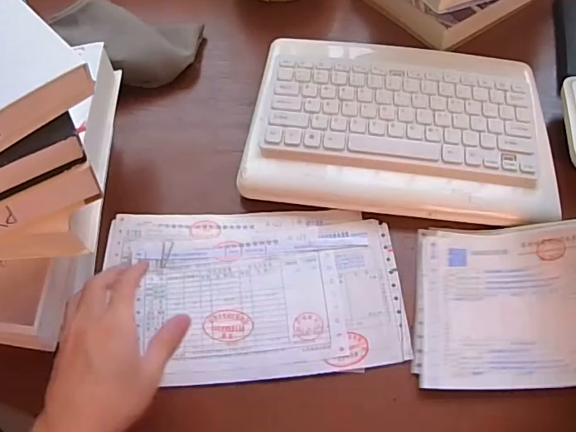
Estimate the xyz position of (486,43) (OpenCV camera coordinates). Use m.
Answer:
(0.275, -0.226, 0.626)

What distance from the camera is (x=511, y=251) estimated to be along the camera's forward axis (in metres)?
0.437

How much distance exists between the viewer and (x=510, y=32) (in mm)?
646

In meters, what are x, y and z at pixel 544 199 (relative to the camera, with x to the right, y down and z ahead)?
(0.257, -0.013, 0.463)

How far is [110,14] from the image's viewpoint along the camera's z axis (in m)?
0.583

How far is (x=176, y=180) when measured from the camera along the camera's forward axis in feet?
1.735

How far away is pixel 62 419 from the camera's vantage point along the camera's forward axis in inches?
11.03

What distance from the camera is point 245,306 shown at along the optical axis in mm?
439

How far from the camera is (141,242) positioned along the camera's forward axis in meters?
0.470

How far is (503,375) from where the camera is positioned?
39.1cm

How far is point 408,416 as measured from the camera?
38.2cm

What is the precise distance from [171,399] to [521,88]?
0.463 metres

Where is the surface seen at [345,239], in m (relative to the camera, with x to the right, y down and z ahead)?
(0.053, 0.021, 0.467)
